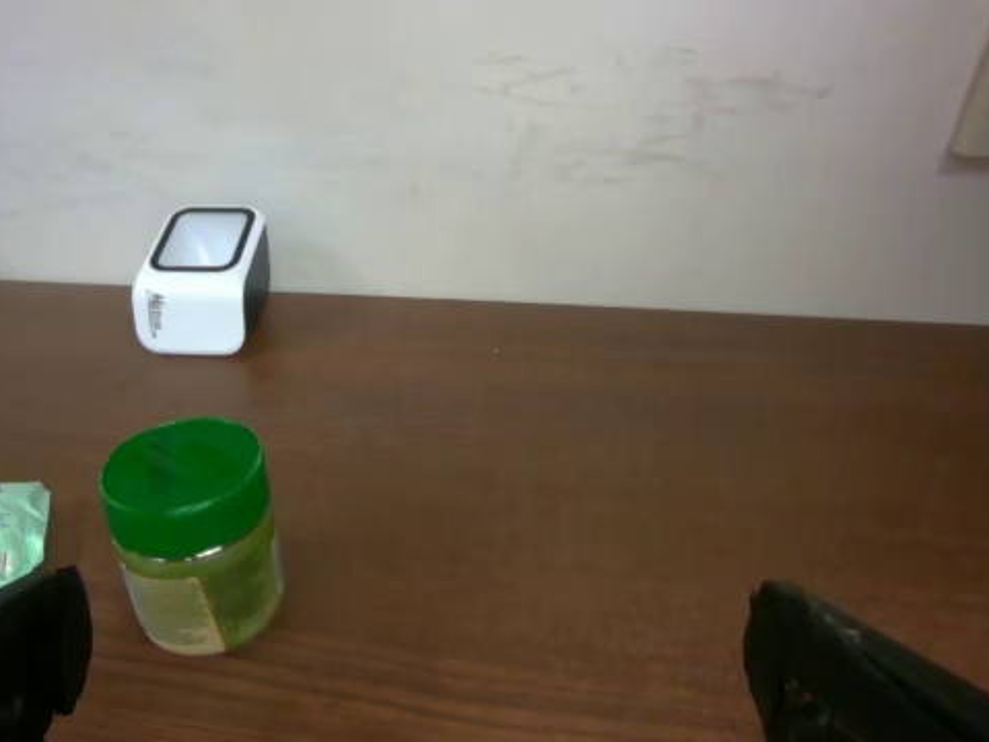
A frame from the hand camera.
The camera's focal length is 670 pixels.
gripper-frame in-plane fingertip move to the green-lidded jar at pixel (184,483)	85 mm to the left / 77 mm down
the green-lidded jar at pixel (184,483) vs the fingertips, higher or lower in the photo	higher
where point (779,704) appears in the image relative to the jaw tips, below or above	below
